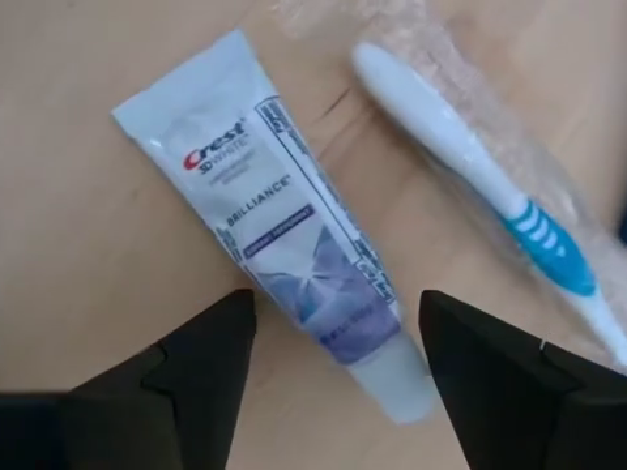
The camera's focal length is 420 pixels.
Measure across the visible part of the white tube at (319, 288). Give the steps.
Real size ≈ 10.6 cm
Edges: (175, 70), (406, 421)
Size in pixels = √((406 − 175)² + (421 − 70)²) = 420 px
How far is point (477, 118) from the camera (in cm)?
11.4
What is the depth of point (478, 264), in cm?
11.7
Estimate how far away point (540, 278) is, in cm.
12.0
